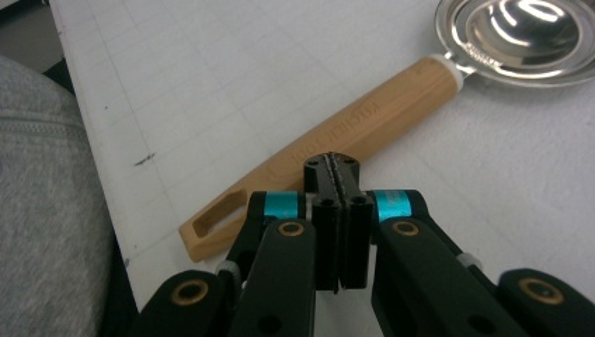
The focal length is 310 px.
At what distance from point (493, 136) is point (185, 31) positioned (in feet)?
0.60

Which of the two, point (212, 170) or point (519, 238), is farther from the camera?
point (212, 170)

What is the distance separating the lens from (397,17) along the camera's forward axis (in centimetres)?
16.1

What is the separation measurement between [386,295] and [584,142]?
0.10 meters

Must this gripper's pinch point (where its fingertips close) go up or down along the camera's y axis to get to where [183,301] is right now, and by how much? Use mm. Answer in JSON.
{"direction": "down", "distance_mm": 16}

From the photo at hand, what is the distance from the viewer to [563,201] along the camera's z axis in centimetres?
10.1

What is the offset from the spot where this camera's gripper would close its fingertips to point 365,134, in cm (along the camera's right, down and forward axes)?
(1.7, -1.9, 0.4)

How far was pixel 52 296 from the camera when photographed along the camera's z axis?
0.659 feet

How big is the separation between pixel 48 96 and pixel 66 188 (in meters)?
0.09

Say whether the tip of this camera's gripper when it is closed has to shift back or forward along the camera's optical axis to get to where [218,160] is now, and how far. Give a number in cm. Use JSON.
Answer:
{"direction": "forward", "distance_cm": 2.5}

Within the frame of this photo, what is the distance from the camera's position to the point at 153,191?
0.14m

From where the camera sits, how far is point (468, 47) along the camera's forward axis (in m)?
0.14

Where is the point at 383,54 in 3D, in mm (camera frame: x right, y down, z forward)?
(43, -56, 150)

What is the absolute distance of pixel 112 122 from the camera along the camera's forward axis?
165 mm

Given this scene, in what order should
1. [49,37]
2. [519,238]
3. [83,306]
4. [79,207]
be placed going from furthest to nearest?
1. [49,37]
2. [79,207]
3. [83,306]
4. [519,238]

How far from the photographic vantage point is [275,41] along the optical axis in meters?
0.17

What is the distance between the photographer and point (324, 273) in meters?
0.08

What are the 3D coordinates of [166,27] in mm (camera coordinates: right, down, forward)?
(-87, -93, 201)

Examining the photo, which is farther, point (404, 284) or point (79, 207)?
point (79, 207)

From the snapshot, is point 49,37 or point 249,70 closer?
point 249,70

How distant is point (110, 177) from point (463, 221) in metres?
0.15

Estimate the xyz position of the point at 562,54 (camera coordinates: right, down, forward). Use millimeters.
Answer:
(112, -48, 128)

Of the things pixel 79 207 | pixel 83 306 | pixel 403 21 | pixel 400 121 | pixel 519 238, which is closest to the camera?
pixel 519 238

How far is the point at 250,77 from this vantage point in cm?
16.1

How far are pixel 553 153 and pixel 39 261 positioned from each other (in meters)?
0.29

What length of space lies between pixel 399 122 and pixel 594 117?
7.1 centimetres

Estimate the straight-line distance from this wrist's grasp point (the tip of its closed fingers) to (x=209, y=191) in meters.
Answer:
0.05
